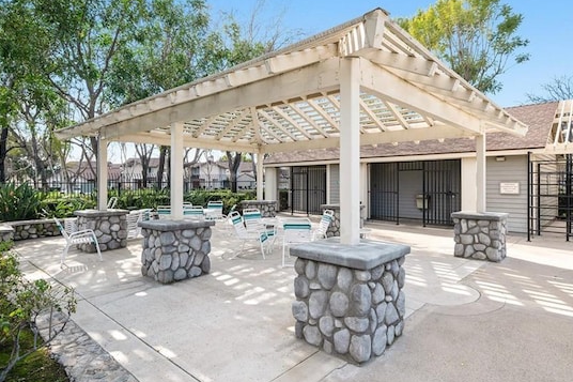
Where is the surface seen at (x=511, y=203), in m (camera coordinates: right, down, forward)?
(6.67, 0.38, 9.61)

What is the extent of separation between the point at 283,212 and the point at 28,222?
10362mm

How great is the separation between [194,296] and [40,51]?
8.62 metres

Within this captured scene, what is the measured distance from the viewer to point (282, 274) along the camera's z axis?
5.53 metres

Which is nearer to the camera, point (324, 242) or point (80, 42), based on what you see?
point (324, 242)

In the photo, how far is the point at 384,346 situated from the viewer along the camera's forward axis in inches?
119

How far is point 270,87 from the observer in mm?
4206

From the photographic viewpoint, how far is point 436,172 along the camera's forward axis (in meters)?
13.0

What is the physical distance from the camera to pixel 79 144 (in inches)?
821

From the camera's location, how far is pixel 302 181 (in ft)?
58.5

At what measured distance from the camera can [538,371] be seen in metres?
2.63

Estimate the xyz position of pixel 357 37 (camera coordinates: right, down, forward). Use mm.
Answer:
(617, -1318, 2865)

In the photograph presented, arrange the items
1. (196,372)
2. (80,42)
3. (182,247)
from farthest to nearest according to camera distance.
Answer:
(80,42), (182,247), (196,372)

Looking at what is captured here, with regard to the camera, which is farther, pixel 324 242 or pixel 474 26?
pixel 474 26

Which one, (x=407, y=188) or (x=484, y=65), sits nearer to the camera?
(x=407, y=188)

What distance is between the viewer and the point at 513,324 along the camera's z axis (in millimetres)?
3493

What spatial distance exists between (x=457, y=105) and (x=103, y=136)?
23.2 feet

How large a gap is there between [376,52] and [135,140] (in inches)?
255

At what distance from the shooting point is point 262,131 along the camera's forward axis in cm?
975

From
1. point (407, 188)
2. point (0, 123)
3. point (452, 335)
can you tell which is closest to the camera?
point (452, 335)

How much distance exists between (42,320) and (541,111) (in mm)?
13409

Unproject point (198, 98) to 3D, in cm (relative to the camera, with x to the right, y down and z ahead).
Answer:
(-134, -142, 529)

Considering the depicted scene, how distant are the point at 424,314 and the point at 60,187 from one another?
1313 cm
